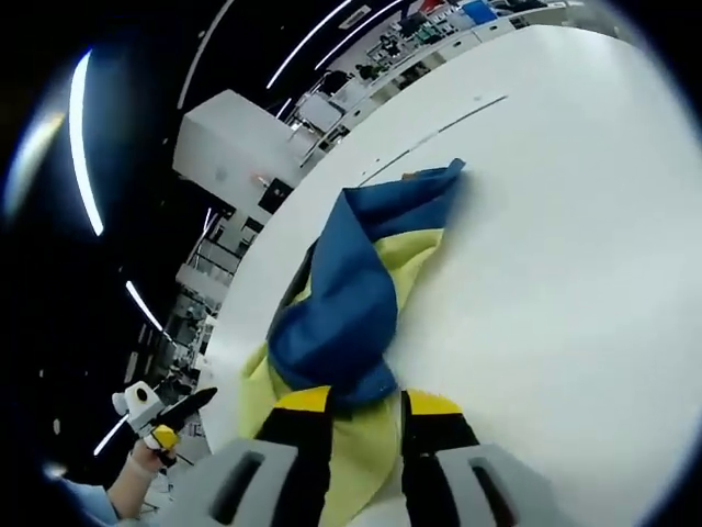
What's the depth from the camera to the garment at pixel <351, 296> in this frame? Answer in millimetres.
Around 151mm.
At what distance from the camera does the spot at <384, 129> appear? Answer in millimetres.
Around 461mm.
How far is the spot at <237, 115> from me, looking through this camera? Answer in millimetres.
Around 1895mm.
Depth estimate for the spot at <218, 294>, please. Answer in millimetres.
Around 4957mm.
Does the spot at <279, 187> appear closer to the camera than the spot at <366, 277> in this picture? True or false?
False.
